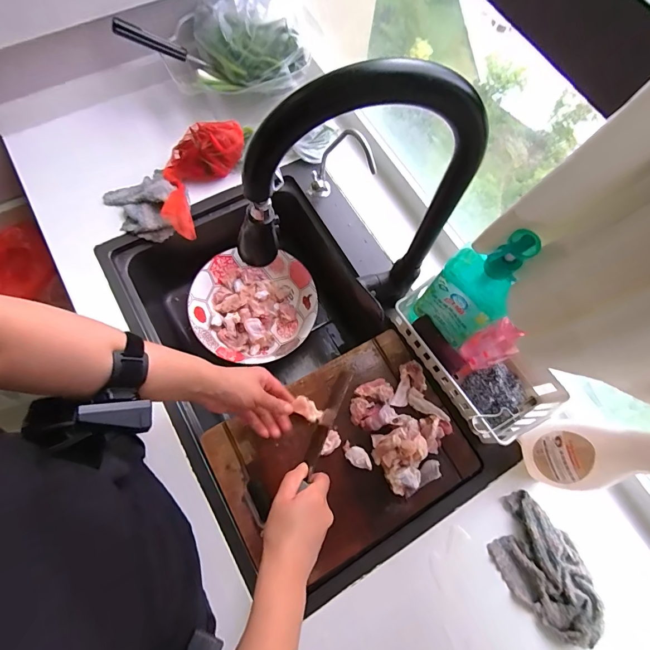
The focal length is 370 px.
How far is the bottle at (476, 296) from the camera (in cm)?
50.5
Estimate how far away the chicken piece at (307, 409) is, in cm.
57.3
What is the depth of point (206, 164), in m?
0.610
